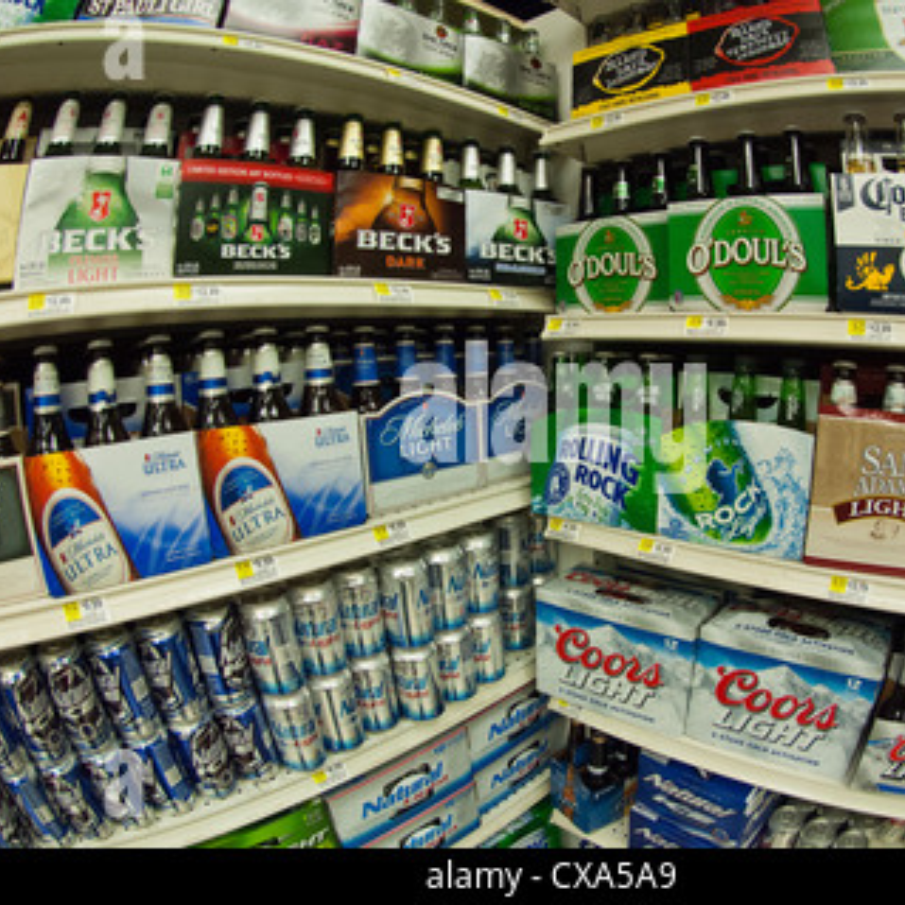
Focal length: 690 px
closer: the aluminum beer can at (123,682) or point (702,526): aluminum beer can at (123,682)
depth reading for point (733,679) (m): 0.883
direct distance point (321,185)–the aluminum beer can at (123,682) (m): 0.601
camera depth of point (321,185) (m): 0.826
